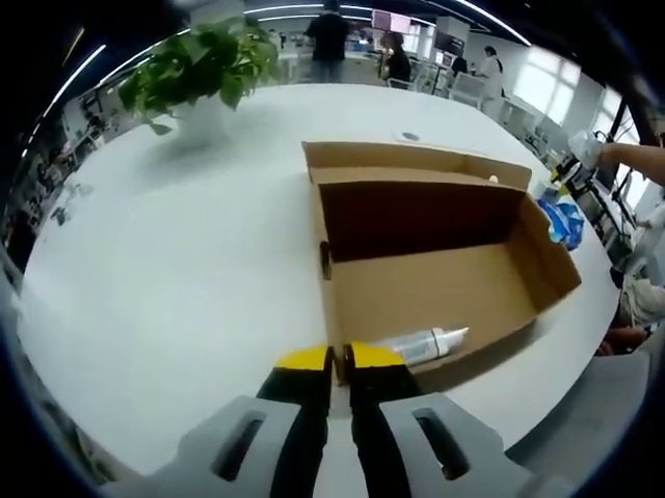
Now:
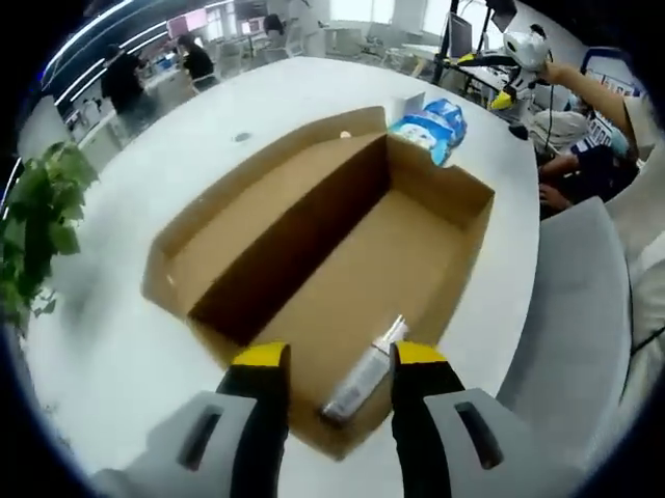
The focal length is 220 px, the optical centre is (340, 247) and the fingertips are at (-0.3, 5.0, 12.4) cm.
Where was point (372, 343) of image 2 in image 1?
[432, 330]
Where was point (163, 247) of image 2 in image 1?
[310, 154]
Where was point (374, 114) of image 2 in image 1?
[522, 174]
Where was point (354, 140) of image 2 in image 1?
[499, 183]
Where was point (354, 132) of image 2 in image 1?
[501, 180]
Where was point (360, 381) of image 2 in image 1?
[406, 351]
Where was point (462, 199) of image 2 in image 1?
[553, 284]
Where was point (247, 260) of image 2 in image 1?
[375, 192]
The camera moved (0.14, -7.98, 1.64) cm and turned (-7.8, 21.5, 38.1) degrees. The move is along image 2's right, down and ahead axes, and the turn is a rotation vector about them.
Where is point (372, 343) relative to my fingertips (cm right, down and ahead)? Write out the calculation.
Match in image 1: (432, 330)
Lens distortion: too large to triangulate
Depth by eye ≈ 20.6 cm
Right of the camera ≈ 3.2 cm
Down from the camera ≈ 9.8 cm
From the fingertips = (right, down, depth) - fingertips = (3.2, 9.8, 20.6) - (-0.3, 5.0, 12.4) = (3.5, 4.8, 8.2) cm
Would the fingertips close on that exact spot? no
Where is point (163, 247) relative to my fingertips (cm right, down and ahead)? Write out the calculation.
Match in image 1: (310, 154)
Lens distortion: too large to triangulate
Depth by eye ≈ 21.7 cm
Right of the camera ≈ -23.0 cm
Down from the camera ≈ 0.0 cm
From the fingertips = (right, down, depth) - fingertips = (-23.0, 0.0, 21.7) - (-0.3, 5.0, 12.4) = (-22.7, -5.0, 9.3) cm
Would the fingertips close on that exact spot? no
